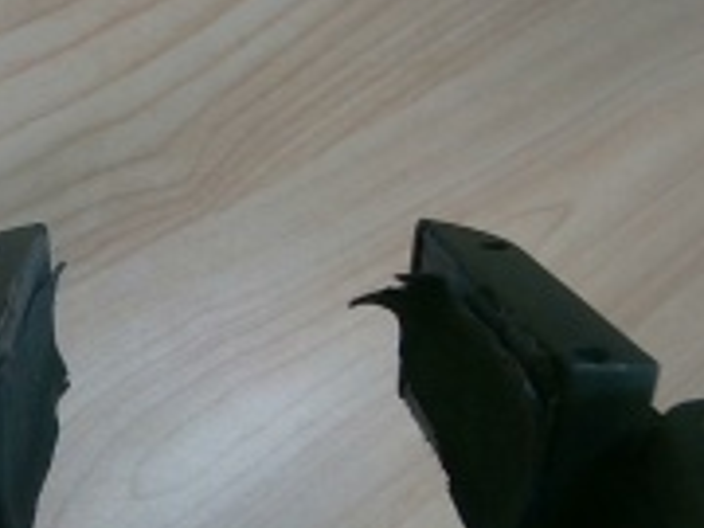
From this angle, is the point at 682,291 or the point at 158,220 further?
the point at 682,291

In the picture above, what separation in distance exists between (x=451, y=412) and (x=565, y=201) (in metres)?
0.173

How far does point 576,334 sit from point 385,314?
0.136m

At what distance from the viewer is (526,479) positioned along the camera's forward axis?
0.281ft

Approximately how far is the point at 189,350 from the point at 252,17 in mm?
84

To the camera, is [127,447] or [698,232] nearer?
[127,447]

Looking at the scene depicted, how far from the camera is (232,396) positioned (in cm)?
19.5

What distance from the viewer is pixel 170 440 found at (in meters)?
0.185

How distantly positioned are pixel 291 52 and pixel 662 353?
0.150 meters

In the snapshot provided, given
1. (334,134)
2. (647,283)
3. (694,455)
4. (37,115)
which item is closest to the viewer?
(694,455)

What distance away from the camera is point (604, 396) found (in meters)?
0.082

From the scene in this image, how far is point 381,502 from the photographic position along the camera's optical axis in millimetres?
215

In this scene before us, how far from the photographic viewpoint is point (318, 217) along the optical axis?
21.5 centimetres

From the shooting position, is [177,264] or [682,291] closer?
[177,264]

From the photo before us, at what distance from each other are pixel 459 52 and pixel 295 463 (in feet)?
0.402

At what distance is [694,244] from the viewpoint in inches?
11.66

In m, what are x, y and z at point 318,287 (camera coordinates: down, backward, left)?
(0.006, -0.212, 0.009)

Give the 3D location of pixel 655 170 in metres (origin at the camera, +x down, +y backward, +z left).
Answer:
(-0.029, -0.290, -0.091)

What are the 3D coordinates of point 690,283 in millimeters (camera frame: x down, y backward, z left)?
(7, -292, -103)

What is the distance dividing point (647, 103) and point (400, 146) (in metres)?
0.099

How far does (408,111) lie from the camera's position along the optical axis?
0.236 meters

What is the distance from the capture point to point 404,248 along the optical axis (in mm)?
229

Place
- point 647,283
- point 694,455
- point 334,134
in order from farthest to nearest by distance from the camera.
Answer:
point 647,283 → point 334,134 → point 694,455
